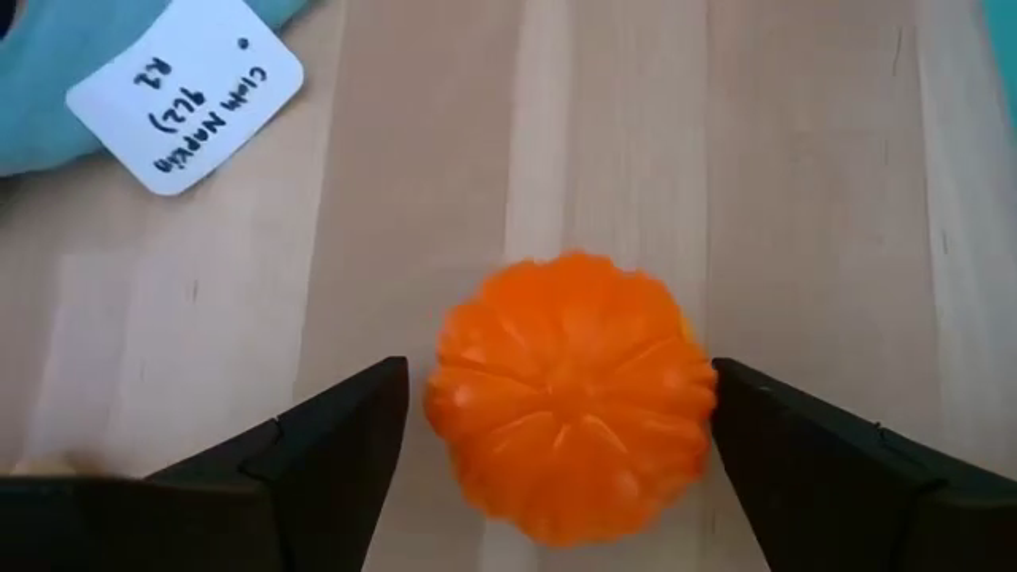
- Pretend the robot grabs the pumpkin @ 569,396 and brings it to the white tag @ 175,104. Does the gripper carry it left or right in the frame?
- Left
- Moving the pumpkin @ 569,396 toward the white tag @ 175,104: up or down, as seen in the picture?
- Up
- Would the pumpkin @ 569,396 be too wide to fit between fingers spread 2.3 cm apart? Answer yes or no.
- Yes
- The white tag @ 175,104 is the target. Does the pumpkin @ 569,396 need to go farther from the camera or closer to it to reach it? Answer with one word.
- Farther
